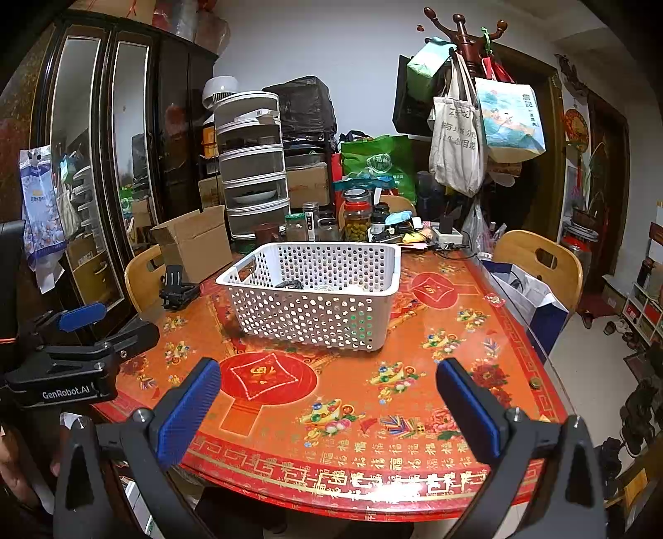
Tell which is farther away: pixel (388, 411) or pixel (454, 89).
Pixel (454, 89)
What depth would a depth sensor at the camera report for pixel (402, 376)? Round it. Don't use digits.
Thirty-five centimetres
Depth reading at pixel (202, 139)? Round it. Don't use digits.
One hundred fourteen centimetres
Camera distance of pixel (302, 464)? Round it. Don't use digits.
Twenty-four centimetres
